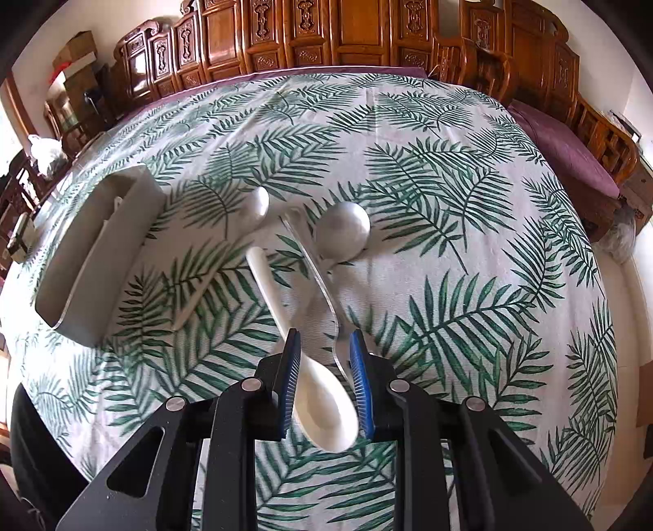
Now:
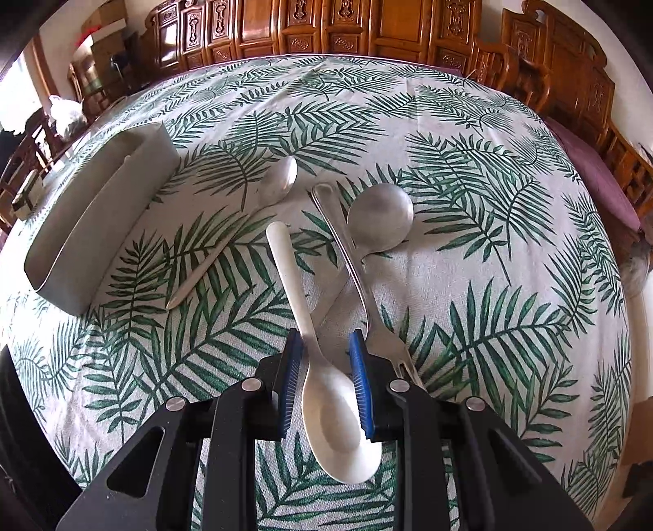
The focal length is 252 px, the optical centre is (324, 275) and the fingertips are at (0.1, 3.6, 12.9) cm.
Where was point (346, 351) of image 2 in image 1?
[323, 347]
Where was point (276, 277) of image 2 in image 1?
[259, 294]
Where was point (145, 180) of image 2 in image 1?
[138, 220]
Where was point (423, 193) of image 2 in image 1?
[380, 203]
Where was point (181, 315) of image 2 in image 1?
[185, 334]
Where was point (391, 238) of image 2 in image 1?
[351, 249]
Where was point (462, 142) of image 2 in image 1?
[418, 146]
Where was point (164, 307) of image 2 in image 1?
[170, 329]
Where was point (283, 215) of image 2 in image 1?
[260, 240]
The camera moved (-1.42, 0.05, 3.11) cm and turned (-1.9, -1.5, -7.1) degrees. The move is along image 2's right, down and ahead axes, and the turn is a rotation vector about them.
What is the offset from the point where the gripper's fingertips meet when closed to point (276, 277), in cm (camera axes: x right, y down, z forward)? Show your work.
Same point in image 1: (259, 294)
Lens distortion: small
Corrected for the turn = (259, 294) rotated by (1.9, 1.5, 7.1) degrees = (265, 278)
Disparity in x = 265 - 276 = -11 px
Pixels from centre = 265 - 324 = -59 px
Depth = (focal length × move right - pixels from centre × move ahead) / disparity = (252 × (-1.42) - (-59) × 3.11) / (-11) = (-357.84 - (-183.49)) / (-11) = -174.35 / (-11) = 15.8 cm
Right of the camera = (x - centre x) × depth / focal length = (276 - 324) × 15.8 / 252 = -3.0 cm
Down from the camera = (y - centre y) × depth / focal length = (277 - 275) × 15.8 / 252 = 0.1 cm
Offset = (right, down, depth) - fingertips = (-3.0, 0.1, 15.8) - (0.1, 3.6, 12.9) = (-3.1, -3.5, 2.9) cm
If I closed now, would that point be between the fingertips? no
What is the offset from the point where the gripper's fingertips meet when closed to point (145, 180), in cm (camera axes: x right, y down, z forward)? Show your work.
Same point in image 1: (138, 220)
Lens distortion: too large to triangulate
Depth ≈ 18.3 cm
Right of the camera ≈ -17.1 cm
Down from the camera ≈ -9.1 cm
Offset = (right, down, depth) - fingertips = (-17.1, -9.1, 18.3) - (0.1, 3.6, 12.9) = (-17.2, -12.7, 5.4) cm
If I closed now, would that point be between the fingertips? no
